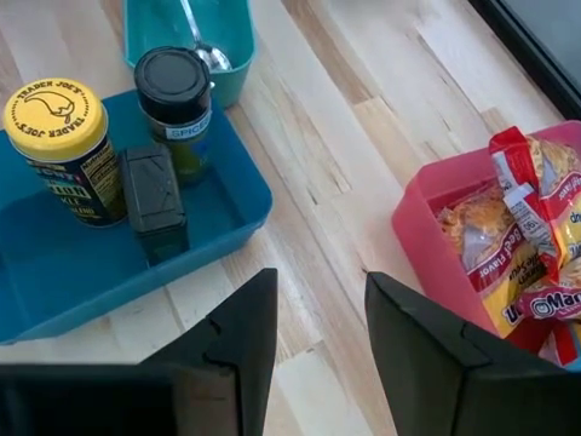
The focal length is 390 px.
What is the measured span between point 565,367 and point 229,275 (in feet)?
0.810

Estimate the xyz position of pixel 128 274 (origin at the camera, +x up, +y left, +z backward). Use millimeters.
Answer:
(-41, 118, -285)

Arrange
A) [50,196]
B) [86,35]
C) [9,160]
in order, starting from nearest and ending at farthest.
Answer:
[9,160], [50,196], [86,35]

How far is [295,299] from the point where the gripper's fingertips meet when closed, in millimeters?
200

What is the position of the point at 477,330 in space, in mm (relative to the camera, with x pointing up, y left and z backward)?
(-20, -33, -70)

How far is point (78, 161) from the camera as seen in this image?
0.699ft

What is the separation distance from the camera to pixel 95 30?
0.364 meters

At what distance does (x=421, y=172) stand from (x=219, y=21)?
0.257m

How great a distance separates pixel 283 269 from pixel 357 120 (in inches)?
6.54

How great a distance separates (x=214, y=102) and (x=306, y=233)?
0.412 feet

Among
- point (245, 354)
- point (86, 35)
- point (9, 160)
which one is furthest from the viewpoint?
point (86, 35)

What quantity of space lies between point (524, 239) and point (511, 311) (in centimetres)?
5.9

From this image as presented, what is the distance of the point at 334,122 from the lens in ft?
1.226

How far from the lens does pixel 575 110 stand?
0.420 m

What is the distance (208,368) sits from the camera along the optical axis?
0.055 m

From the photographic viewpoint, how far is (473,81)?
42.7cm

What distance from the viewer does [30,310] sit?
265mm

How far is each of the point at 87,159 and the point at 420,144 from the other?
0.961ft

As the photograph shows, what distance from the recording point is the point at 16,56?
0.340 metres

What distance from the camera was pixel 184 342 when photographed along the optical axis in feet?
0.214

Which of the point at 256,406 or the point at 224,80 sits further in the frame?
the point at 224,80

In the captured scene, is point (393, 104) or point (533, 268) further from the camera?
point (393, 104)

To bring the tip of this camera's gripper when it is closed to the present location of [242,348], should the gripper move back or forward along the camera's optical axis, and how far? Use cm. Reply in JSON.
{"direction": "back", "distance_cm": 4.6}

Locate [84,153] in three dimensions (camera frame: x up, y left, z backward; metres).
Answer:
(0.035, 0.112, -0.211)

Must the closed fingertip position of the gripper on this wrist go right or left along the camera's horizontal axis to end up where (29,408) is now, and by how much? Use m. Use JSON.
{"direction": "left", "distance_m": 0.033}

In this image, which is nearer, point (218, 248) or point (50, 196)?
point (218, 248)

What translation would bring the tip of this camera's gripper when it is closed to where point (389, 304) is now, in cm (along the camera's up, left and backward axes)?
(0.0, -1.2, 2.5)
